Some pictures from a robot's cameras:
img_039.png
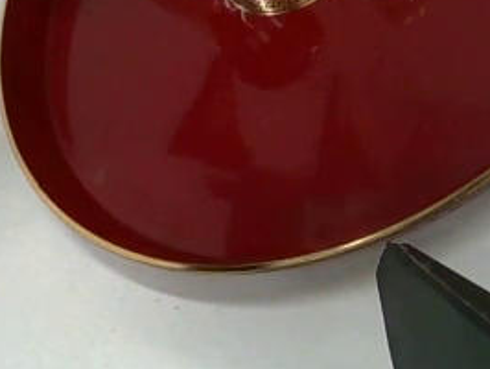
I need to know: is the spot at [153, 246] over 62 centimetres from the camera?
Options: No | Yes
No
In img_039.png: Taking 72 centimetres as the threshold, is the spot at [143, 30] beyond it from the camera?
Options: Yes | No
No
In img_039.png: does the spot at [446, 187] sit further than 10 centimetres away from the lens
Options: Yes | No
Yes
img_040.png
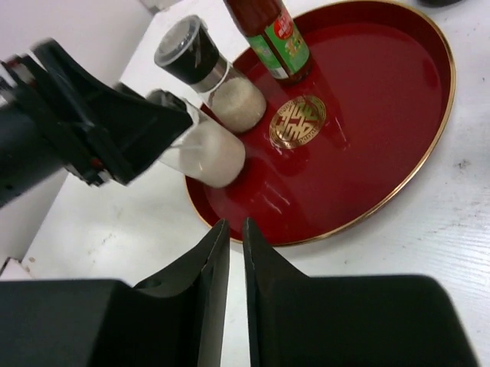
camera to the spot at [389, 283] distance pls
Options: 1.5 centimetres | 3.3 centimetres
3.3 centimetres
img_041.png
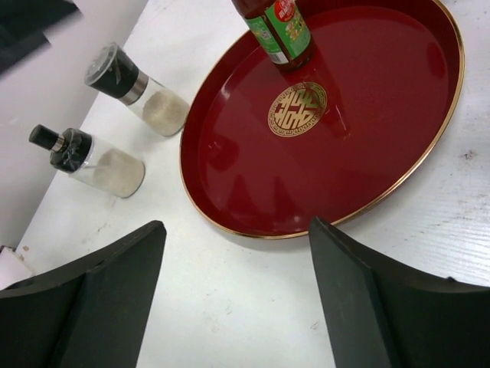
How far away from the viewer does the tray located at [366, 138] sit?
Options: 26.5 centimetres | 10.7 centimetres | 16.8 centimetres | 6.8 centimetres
26.5 centimetres
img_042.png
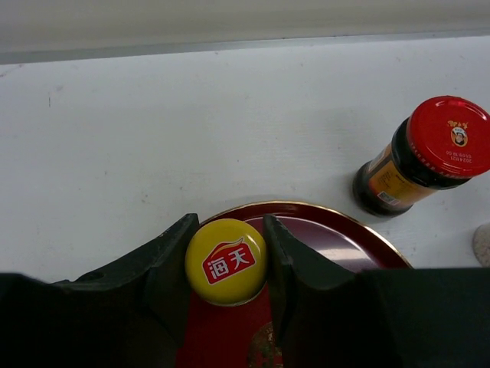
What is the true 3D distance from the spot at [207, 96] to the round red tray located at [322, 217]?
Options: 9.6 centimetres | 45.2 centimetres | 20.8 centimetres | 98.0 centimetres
20.8 centimetres
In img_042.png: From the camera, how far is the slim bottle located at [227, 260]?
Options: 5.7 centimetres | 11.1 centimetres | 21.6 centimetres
11.1 centimetres
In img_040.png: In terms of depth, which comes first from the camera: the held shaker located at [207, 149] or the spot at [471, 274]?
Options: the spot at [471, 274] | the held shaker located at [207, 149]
the spot at [471, 274]
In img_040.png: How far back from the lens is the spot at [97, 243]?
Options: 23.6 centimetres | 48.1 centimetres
48.1 centimetres
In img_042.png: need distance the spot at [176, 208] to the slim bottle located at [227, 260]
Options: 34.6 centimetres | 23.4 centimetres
23.4 centimetres
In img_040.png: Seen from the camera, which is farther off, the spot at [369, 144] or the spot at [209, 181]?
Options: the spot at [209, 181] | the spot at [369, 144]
the spot at [209, 181]
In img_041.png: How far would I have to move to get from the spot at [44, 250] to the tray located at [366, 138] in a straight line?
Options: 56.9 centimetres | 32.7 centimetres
56.9 centimetres
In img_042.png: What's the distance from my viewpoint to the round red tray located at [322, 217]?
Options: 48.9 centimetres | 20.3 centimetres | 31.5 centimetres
31.5 centimetres
